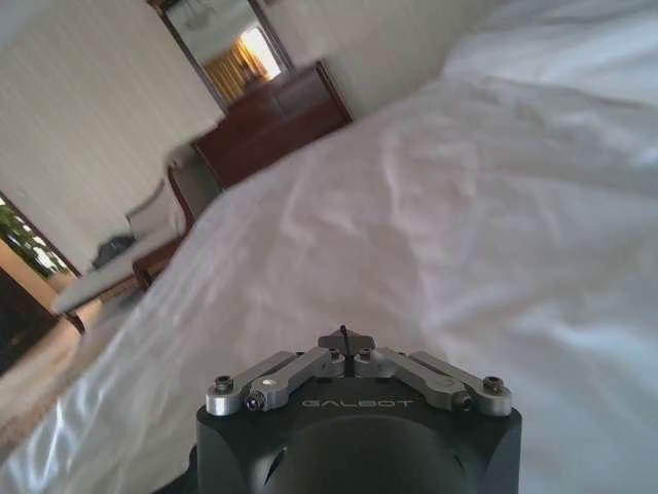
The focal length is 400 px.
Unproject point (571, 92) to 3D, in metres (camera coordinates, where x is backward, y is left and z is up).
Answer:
(-0.691, -0.426, 0.274)

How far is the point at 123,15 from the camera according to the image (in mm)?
3110

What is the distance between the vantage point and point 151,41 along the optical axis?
10.440ft

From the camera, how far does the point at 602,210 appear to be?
1.355 feet

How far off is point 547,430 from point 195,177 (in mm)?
3231

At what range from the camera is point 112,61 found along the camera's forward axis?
326.4cm

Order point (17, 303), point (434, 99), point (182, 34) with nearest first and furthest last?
point (434, 99) → point (182, 34) → point (17, 303)

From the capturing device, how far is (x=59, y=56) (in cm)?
325.8

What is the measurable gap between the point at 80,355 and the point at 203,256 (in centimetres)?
277.4

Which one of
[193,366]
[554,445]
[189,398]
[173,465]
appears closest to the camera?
[554,445]

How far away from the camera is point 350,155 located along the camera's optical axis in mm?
1104

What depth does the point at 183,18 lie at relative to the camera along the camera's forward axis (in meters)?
3.068

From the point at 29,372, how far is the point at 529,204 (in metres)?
4.392

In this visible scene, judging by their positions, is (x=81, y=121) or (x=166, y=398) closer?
(x=166, y=398)

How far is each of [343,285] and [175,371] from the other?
286 millimetres

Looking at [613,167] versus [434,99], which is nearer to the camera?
[613,167]

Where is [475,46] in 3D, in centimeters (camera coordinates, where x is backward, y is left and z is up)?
(-113.8, -42.8, 58.0)

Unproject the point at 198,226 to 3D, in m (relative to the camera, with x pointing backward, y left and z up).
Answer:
(-1.446, 0.452, 0.085)

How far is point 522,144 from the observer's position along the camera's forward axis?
0.628 m

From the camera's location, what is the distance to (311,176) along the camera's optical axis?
3.737ft

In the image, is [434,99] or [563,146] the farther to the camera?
[434,99]

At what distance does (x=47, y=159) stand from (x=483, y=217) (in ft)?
13.957

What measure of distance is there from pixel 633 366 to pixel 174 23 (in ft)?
11.919
